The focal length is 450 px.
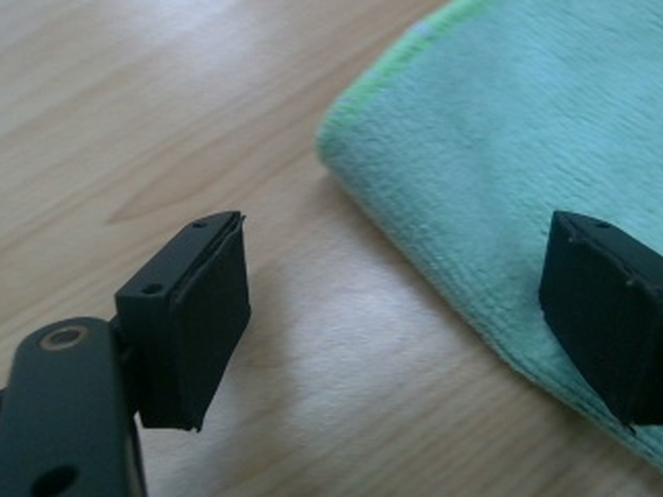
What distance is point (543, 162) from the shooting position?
0.103 m

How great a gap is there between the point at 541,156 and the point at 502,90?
0.021m

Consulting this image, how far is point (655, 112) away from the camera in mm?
109

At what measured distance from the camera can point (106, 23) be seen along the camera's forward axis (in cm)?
15.5

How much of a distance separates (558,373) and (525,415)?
0.013m

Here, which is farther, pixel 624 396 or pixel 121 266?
pixel 121 266

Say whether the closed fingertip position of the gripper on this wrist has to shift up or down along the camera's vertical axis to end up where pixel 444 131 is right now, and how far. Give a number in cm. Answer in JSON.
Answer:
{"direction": "up", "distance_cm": 2.3}

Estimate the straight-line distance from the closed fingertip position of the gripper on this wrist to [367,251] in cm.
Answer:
1.0

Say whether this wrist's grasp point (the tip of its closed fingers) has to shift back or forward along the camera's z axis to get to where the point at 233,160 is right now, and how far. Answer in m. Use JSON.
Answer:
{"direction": "forward", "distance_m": 0.022}

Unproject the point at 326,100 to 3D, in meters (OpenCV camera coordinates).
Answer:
(-0.001, -0.044, 0.134)

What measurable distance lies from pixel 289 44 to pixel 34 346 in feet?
0.375

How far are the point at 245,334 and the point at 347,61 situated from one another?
88 millimetres

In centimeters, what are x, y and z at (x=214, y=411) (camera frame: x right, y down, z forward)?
(-2.6, 3.6, 10.3)

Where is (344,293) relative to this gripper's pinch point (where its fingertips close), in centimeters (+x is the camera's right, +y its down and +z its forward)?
(-1.0, 1.5, 0.3)

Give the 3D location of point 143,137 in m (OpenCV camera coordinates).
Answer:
(-0.054, -0.032, 0.135)

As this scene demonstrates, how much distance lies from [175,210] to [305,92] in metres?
0.051

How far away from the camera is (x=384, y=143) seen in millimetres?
100

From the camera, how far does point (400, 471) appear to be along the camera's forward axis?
0.094m

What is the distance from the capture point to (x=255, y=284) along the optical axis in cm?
11.3

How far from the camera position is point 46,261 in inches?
4.79

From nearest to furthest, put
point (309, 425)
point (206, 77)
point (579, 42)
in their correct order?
point (309, 425) → point (579, 42) → point (206, 77)

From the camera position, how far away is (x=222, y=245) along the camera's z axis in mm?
85

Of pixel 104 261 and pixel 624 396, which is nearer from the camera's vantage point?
pixel 624 396

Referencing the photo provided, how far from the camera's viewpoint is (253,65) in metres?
0.142

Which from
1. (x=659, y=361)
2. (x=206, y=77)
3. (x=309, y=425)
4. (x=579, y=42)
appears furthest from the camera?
(x=206, y=77)

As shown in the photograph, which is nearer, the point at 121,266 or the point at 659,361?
the point at 659,361
